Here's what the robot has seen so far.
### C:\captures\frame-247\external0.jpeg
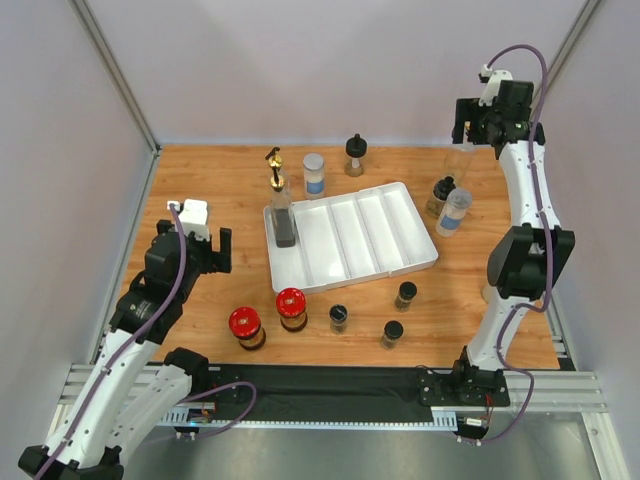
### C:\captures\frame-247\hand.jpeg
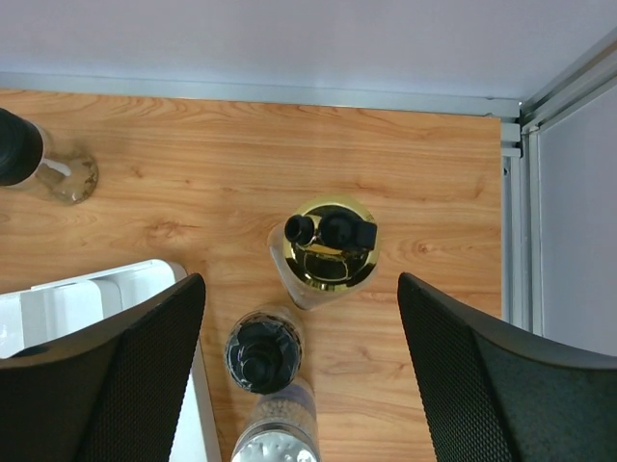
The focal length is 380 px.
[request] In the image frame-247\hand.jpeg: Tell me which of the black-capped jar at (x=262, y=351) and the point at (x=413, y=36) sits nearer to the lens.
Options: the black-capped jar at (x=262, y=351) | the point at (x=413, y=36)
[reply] the black-capped jar at (x=262, y=351)
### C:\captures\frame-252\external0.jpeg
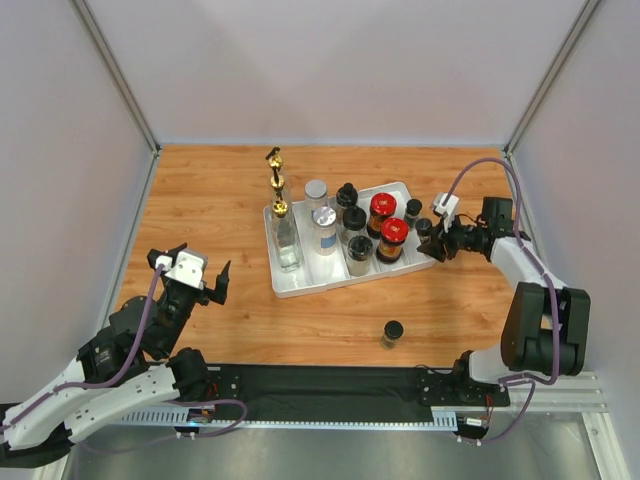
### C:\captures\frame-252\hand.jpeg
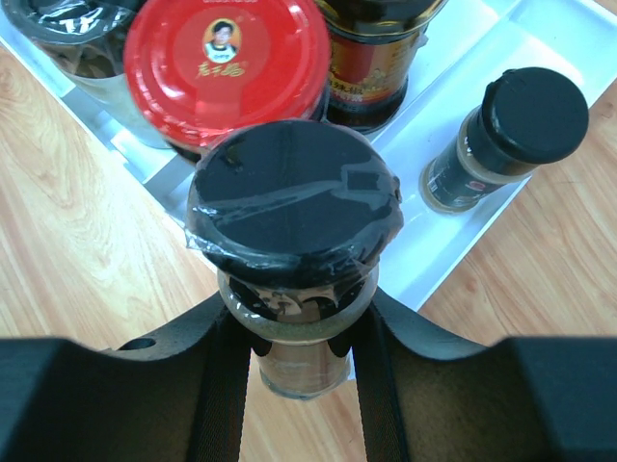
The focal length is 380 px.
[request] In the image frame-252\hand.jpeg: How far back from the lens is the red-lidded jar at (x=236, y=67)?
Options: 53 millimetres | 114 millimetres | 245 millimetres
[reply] 114 millimetres
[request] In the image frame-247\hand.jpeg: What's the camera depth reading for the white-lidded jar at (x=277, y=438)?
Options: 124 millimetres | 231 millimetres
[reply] 231 millimetres
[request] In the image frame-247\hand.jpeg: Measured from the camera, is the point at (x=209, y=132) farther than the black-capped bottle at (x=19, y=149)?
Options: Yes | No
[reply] Yes
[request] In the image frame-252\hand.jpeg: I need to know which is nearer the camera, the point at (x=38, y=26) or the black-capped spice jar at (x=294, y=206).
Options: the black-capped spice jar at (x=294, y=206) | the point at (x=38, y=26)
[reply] the black-capped spice jar at (x=294, y=206)
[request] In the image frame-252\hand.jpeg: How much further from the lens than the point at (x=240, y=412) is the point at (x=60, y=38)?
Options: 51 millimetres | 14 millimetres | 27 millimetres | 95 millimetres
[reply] 51 millimetres
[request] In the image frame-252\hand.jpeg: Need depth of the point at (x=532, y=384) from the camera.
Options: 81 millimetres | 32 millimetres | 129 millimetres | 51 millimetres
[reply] 32 millimetres
